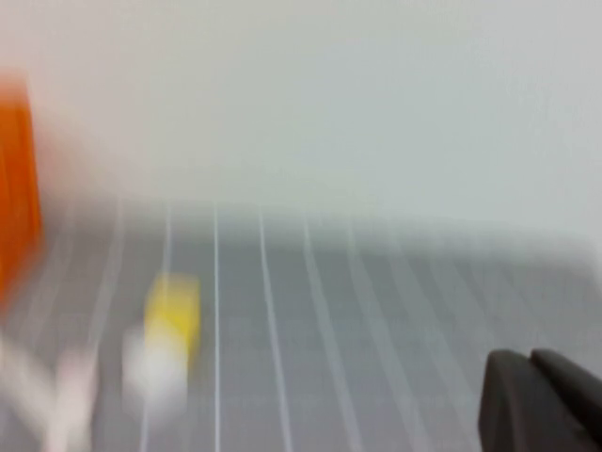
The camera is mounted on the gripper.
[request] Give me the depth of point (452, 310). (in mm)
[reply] 549 millimeters, roughly.
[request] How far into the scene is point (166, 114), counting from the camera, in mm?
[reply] Point (166, 114) sits about 563 millimeters away.
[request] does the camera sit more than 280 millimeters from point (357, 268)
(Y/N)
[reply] Y
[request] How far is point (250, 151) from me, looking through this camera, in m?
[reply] Depth: 0.589 meters.
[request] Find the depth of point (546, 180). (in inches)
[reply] 25.1 inches or so.
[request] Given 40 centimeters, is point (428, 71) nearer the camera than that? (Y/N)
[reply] N
